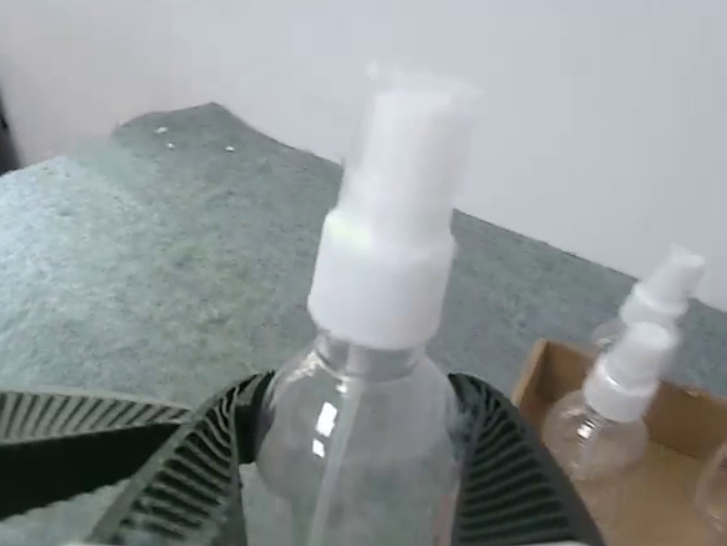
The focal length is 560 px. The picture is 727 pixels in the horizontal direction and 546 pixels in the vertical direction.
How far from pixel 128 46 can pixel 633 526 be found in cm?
74.6

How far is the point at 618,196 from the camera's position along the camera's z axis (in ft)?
1.478

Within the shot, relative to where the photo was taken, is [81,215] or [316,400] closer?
[316,400]

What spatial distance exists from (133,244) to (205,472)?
0.423 metres

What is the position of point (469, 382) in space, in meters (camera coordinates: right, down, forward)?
(0.023, 0.024, 0.121)

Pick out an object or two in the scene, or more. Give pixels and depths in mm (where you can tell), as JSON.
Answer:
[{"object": "cardboard box", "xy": [540, 380], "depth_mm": 335}, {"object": "clear bottle", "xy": [352, 431]}]

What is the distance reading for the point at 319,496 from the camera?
0.347ft

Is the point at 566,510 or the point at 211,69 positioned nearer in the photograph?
the point at 566,510

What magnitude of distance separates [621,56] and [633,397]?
29.0 cm

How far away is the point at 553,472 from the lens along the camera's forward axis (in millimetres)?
92

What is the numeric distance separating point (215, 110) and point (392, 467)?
2.113 feet

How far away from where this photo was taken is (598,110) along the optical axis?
16.69 inches

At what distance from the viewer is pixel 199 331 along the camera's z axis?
40.6 cm

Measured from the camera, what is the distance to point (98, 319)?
0.413m

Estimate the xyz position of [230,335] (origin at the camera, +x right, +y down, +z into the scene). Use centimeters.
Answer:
(-9.4, 4.4, 40.2)

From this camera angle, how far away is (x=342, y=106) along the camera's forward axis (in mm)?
575

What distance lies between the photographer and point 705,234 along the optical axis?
423 millimetres

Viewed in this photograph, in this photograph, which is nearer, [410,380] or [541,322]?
[410,380]
